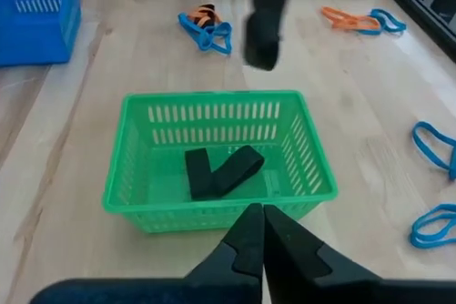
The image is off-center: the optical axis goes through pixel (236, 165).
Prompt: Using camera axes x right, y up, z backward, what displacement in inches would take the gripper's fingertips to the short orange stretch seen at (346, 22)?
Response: [6.2, 9.4, -13.5]

